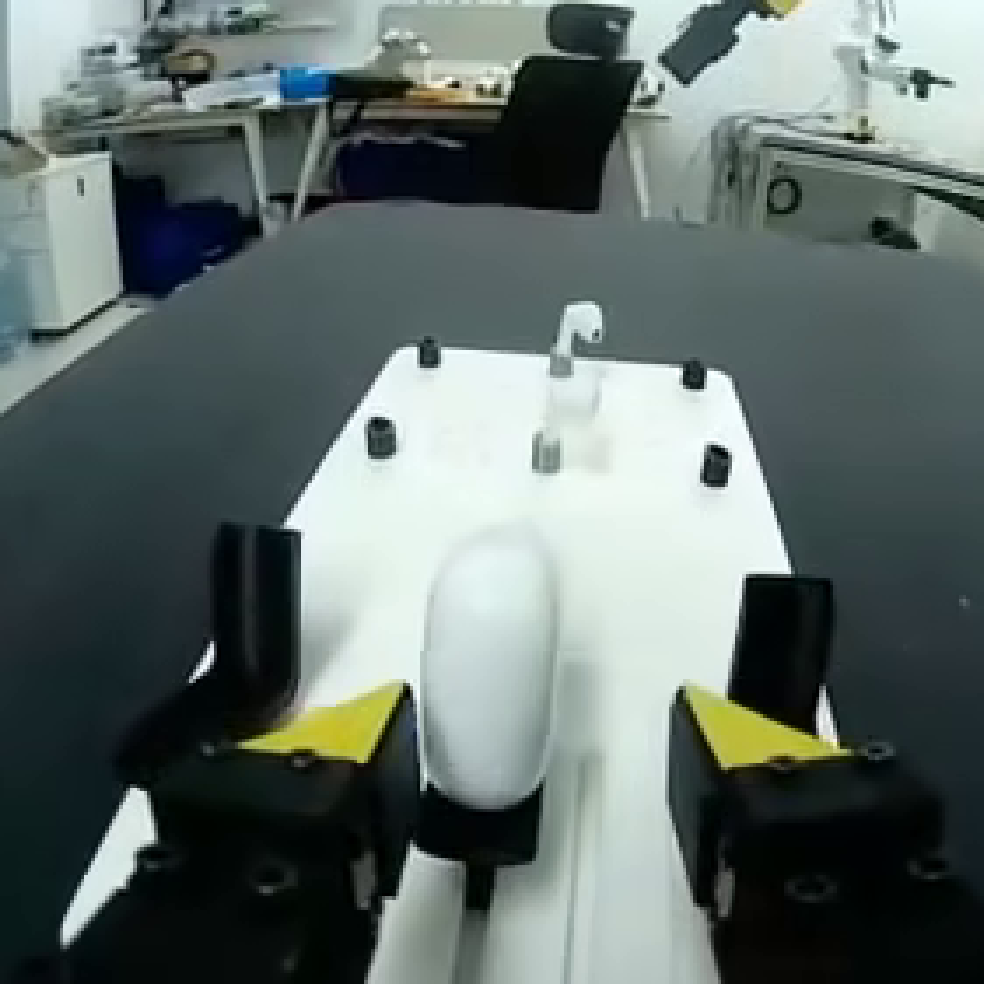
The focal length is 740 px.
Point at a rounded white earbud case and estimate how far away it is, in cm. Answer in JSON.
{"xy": [488, 667], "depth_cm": 11.3}
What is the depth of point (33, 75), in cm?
251.1
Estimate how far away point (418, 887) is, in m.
0.121
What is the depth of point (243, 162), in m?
2.854
